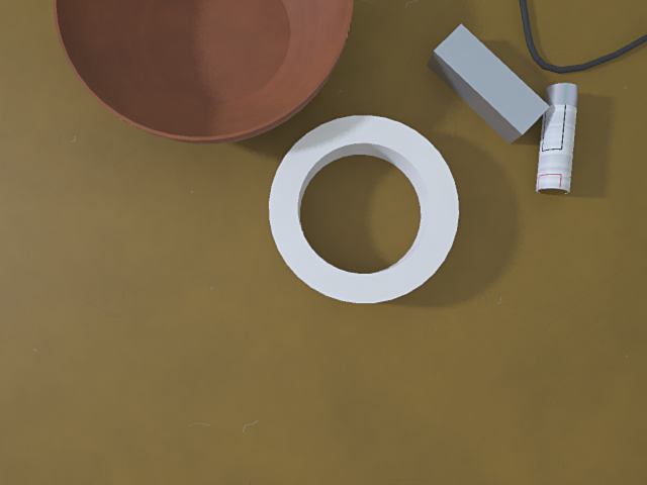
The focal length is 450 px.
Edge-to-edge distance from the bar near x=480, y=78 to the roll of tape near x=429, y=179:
4.4 cm
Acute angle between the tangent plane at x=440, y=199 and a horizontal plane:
0 deg
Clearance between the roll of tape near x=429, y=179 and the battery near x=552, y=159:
5.4 cm
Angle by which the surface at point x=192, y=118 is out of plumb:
58 deg
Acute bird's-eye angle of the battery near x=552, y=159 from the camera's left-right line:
83 deg
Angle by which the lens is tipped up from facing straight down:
5 deg
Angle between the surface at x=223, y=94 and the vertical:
90 deg
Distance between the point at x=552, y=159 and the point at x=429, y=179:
7.7 cm
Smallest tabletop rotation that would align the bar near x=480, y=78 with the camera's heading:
44 deg
